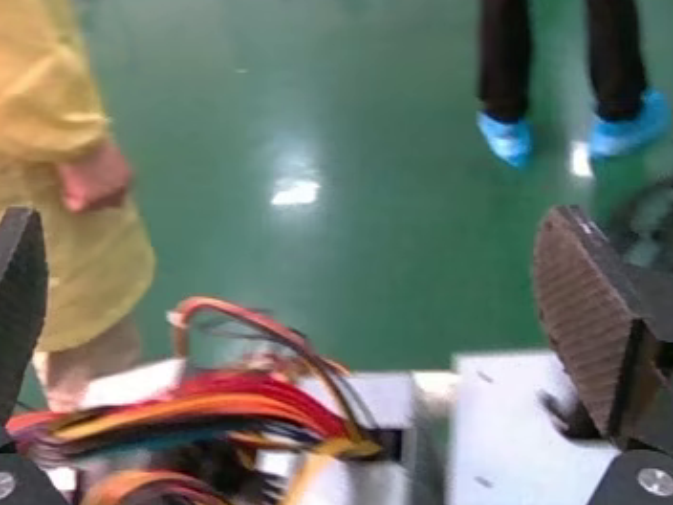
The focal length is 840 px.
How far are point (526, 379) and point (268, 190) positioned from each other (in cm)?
204.0

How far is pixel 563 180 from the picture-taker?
86.19 inches

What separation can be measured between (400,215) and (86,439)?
6.300 ft

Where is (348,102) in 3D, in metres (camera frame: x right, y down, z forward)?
(0.035, -0.490, 2.714)

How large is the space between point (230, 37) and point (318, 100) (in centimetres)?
73.8

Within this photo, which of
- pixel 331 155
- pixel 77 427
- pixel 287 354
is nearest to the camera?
pixel 77 427

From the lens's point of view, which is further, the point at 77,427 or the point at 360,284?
the point at 360,284

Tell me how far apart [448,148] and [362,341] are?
77.2 cm

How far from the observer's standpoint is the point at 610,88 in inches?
82.76

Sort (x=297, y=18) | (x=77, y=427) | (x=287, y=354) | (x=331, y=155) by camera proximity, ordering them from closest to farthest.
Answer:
(x=77, y=427) → (x=287, y=354) → (x=331, y=155) → (x=297, y=18)

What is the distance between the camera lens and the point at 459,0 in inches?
127.03

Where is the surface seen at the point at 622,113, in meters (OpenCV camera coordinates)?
(0.696, -0.346, 2.134)

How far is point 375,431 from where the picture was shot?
0.359 m

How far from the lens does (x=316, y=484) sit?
33.4cm

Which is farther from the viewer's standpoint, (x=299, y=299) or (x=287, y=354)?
(x=299, y=299)

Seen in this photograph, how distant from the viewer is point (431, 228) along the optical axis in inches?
83.81

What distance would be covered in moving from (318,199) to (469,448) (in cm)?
197.0

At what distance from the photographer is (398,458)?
1.164 feet

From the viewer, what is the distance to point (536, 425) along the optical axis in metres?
0.361

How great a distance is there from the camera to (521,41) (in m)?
2.067

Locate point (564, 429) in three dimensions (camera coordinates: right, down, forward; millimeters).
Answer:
(91, 71, 356)

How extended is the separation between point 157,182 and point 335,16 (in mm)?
1185
